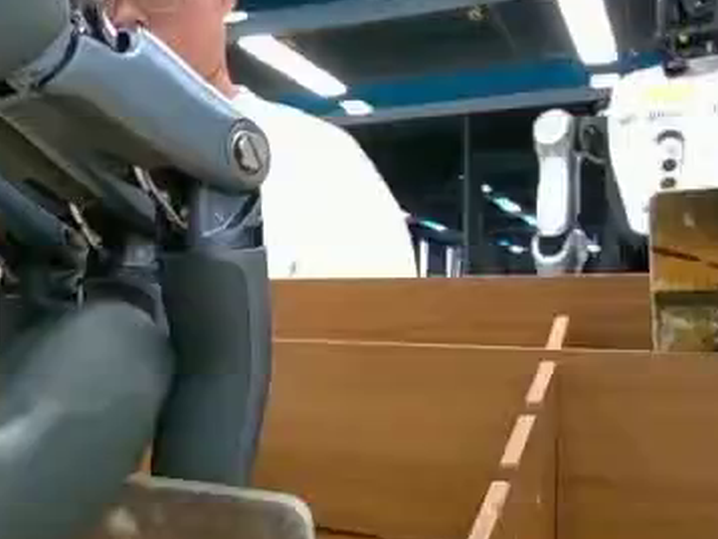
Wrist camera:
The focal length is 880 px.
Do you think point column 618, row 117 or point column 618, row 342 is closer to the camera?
point column 618, row 342
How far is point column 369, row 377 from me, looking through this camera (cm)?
about 23.0 centimeters
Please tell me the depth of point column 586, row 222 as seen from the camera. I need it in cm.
about 212.4 centimeters
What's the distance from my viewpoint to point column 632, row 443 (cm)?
about 21.1 centimeters
